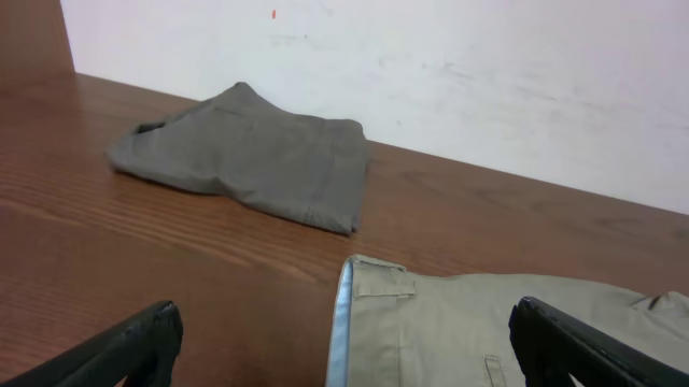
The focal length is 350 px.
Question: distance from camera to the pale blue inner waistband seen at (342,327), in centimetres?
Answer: About 27.9 centimetres.

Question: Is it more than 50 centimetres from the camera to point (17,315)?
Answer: No.

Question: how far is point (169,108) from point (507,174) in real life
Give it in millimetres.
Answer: About 573 millimetres.

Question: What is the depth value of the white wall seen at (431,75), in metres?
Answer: About 0.530 metres.

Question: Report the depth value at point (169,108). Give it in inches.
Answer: About 22.0 inches.

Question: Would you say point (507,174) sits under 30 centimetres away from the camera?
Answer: No.

